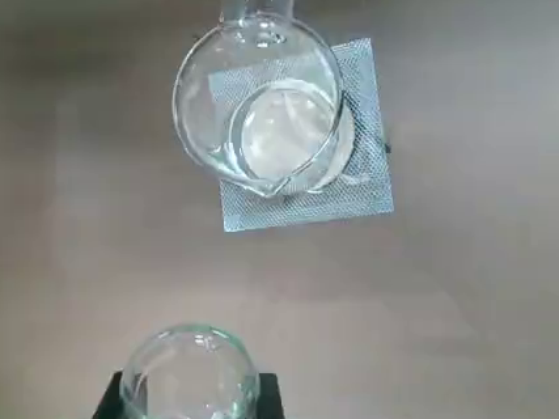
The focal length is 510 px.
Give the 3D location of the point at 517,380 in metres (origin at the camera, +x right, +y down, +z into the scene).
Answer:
(0.213, 0.154, 0.475)

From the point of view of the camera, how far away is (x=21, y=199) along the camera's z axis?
0.567m

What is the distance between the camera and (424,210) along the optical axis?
1.617ft

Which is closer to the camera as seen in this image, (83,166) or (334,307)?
(334,307)

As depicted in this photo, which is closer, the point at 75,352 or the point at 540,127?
the point at 540,127

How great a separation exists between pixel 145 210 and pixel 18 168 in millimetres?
171

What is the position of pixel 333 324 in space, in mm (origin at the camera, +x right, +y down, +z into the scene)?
(51, 113, 504)

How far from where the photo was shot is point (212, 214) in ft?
1.731

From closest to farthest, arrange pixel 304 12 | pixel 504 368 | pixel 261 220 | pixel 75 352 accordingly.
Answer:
pixel 261 220, pixel 504 368, pixel 304 12, pixel 75 352

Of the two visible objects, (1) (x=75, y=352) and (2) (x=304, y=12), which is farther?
(1) (x=75, y=352)

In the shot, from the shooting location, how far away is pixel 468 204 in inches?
19.18

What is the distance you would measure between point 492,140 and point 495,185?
0.041 metres

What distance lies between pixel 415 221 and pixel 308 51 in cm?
26.4

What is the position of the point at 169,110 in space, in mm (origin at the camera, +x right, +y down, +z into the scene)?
(-119, -107, 539)

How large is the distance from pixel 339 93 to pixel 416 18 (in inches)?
10.96

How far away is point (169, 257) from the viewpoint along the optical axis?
53.4cm

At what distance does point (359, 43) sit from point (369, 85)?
0.032 meters

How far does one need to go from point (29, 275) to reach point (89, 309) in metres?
0.087

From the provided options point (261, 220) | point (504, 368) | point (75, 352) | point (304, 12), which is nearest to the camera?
point (261, 220)

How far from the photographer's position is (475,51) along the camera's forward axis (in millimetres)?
490

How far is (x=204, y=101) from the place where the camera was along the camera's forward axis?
11.21 inches

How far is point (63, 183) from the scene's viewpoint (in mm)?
558

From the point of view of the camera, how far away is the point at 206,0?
1.756ft
